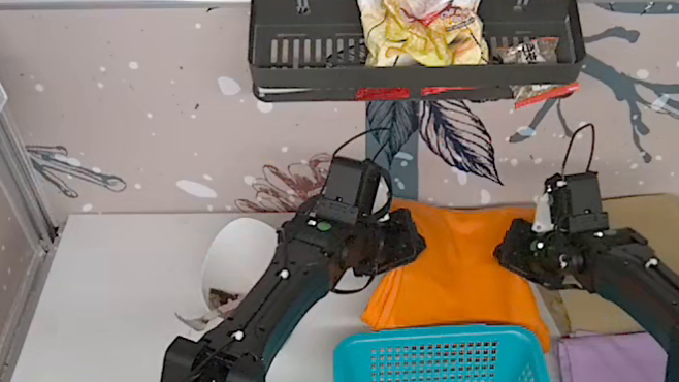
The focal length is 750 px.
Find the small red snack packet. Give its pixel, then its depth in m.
(561, 90), 0.910 m
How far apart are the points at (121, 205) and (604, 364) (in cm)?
80.1
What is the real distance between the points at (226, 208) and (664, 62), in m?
0.72
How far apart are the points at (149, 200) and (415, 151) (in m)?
0.45
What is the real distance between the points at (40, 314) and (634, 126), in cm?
96.3
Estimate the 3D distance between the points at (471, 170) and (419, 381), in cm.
39.5
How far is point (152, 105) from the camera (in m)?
1.12
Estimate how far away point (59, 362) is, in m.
1.09
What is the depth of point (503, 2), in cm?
94.3
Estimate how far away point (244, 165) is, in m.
1.20
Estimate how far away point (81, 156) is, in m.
1.19
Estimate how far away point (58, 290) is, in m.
1.20
